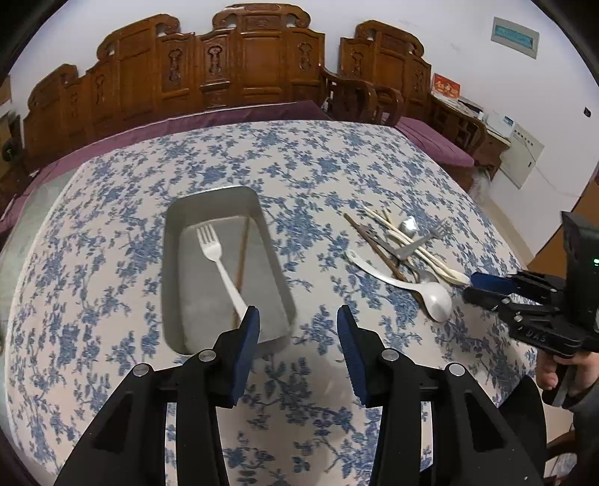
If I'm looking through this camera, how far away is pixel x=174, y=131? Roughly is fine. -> around 0.79 m
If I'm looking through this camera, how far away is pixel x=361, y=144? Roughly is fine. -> around 0.55 m
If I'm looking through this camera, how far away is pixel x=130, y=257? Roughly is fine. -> around 0.27 m
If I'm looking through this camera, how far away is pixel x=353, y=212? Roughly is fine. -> around 0.36 m
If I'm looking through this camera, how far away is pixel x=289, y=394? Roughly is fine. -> around 0.19 m
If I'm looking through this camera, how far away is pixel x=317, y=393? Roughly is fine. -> around 0.20 m
